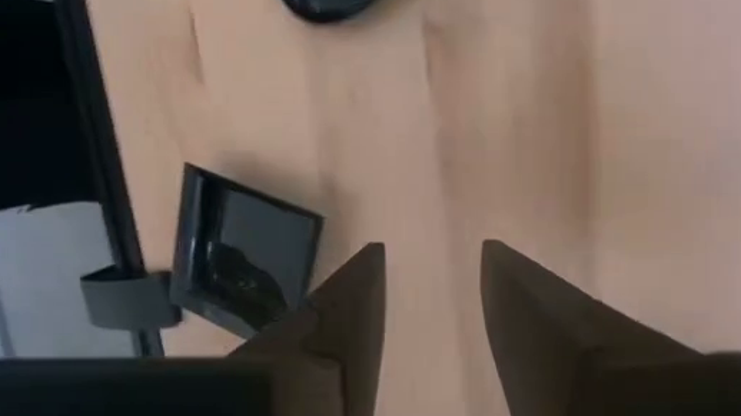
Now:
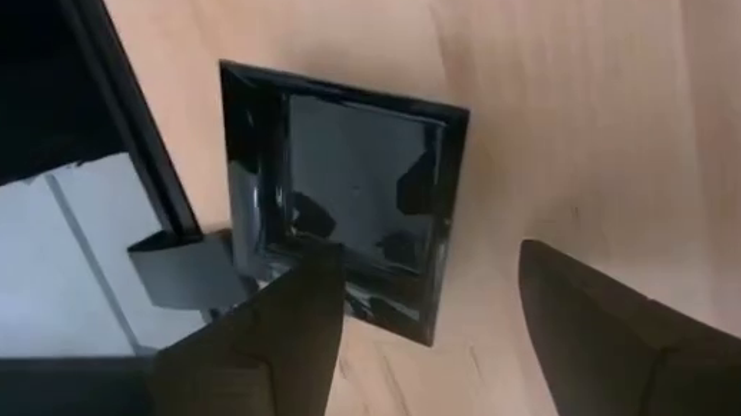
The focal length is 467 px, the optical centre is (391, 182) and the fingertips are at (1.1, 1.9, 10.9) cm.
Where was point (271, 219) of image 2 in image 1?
[200, 266]
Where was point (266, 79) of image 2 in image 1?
[213, 178]
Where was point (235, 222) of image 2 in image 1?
[175, 266]
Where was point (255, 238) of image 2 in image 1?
[188, 278]
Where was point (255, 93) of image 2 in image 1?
[203, 184]
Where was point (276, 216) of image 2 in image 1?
[205, 264]
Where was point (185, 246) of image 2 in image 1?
[132, 280]
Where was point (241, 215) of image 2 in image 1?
[180, 261]
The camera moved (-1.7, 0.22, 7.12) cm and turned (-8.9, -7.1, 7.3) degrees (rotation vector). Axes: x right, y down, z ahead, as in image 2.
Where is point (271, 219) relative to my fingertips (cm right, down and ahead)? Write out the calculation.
In image 1: (200, 266)
Lens distortion: small, but the point shifts too little to triangulate reliably
Depth by eye ≈ 11.7 cm
Right of the camera = (x − centre x) × depth ÷ focal length = (271 − 391) × 11.7 ÷ 467 = -3.0 cm
Down from the camera = (y − centre y) × depth ÷ focal length = (219 − 182) × 11.7 ÷ 467 = 0.9 cm
Offset = (right, down, depth) − fingertips = (-3.0, 0.9, 11.7) − (1.1, 1.9, 10.9) = (-4.1, -1.0, 0.8) cm
Between the fingers? maybe
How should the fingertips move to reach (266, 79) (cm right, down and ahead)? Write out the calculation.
In image 1: (213, 178)
Lens distortion: small
Corrected for the turn = (213, 178) rotated by (8.9, 7.1, -7.3) degrees = (272, 125)
Disparity in y = 125 − 79 = 46 px
Pixels from centre = 125 − 182 = -57 px
Depth = (focal length × move down − pixels from centre × move ahead) ÷ disparity = (467 × 0.22 − (-57) × 7.12) ÷ 46 = (102.74 − (-405.84)) ÷ 46 = 508.58 ÷ 46 = 11.1 cm
Right of the camera = (x − centre x) × depth ÷ focal length = (266 − 391) × 11.1 ÷ 467 = -3.0 cm
Down from the camera = (y − centre y) × depth ÷ focal length = (79 − 182) × 11.1 ÷ 467 = -2.4 cm
Offset = (right, down, depth) − fingertips = (-3.0, -2.4, 11.1) − (1.1, 1.9, 10.9) = (-4.1, -4.3, 0.2) cm
Between the fingers? no
